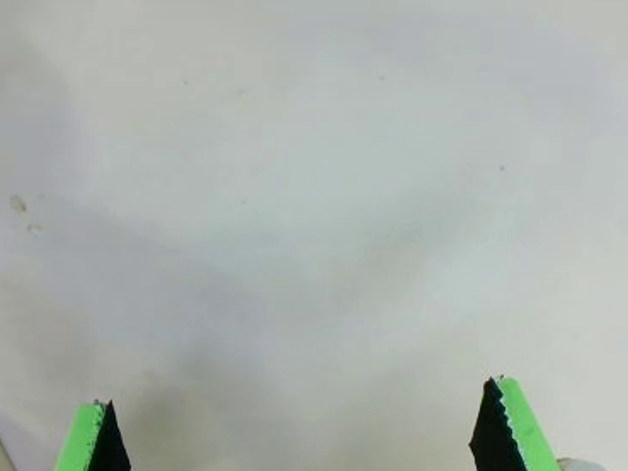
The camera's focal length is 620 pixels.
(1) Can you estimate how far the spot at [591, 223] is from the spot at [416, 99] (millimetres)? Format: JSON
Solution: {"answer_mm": 86}
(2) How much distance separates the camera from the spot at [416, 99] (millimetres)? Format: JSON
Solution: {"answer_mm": 241}
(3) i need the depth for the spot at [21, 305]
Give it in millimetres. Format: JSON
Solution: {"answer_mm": 243}
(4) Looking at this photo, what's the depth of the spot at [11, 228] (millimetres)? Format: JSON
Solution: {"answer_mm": 247}
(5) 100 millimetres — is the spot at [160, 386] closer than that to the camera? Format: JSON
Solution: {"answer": false}
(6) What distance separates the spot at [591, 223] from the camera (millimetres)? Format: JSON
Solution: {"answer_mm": 232}
